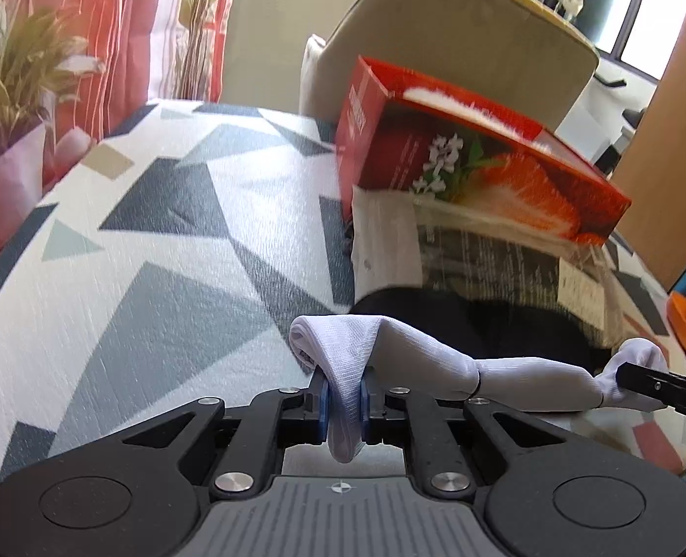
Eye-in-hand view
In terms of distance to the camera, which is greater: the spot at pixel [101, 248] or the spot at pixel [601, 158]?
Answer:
In this photo, of the spot at pixel [101, 248] and the spot at pixel [601, 158], the more distant one is the spot at pixel [601, 158].
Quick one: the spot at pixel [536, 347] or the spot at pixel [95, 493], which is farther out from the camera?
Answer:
Measured from the camera, the farther of the spot at pixel [95, 493] and the spot at pixel [536, 347] is the spot at pixel [536, 347].
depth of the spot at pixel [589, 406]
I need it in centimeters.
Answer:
The photo places the spot at pixel [589, 406] at a depth of 20.4cm.
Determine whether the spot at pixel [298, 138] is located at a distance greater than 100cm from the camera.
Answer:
no
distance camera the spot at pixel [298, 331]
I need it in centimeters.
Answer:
Looking through the camera, the spot at pixel [298, 331] is about 14.1cm away.
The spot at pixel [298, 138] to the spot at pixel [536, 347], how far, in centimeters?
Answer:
The segment joining the spot at pixel [298, 138] and the spot at pixel [536, 347] has a length of 39.1cm.
